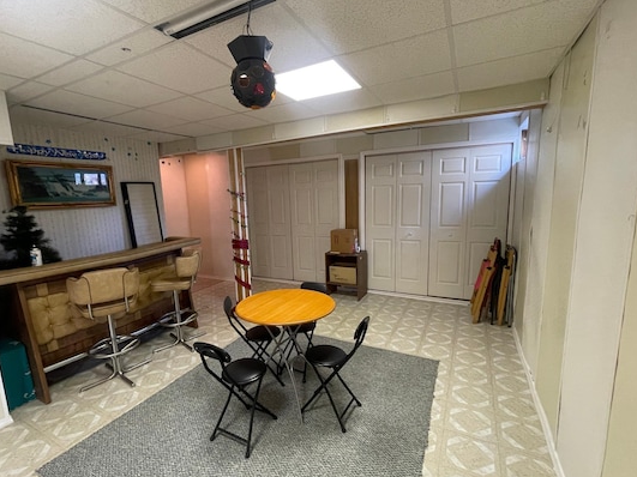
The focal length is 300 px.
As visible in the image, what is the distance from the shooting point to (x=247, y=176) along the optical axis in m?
6.05

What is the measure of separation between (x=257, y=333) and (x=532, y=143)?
11.0ft

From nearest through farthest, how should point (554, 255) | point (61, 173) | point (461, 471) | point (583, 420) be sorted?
point (583, 420) < point (461, 471) < point (554, 255) < point (61, 173)

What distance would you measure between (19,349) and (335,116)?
151 inches

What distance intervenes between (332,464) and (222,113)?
344 centimetres

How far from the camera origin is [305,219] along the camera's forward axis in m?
5.67

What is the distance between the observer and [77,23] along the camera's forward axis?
1.58 meters

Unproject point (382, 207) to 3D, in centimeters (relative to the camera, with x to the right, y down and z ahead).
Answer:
(102, -49, 499)

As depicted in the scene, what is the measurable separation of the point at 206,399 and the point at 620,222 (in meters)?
2.85

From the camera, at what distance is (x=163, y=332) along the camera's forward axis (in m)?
3.78

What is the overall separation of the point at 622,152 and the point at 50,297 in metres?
3.98

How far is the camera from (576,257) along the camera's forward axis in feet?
5.77

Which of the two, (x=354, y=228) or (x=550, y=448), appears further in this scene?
(x=354, y=228)

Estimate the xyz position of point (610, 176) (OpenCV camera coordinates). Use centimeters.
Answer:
(129, -27, 142)

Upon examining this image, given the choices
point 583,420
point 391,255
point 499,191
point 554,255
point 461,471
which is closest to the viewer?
point 583,420

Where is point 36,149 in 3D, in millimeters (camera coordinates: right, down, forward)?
(-3348, -1054, 3443)

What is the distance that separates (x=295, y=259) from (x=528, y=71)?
14.3 feet

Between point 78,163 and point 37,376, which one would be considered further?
point 78,163

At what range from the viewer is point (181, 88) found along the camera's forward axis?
2.58 meters

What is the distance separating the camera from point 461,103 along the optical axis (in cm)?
306

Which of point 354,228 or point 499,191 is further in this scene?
point 354,228

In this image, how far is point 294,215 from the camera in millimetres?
5751

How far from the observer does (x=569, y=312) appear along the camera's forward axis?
181 centimetres
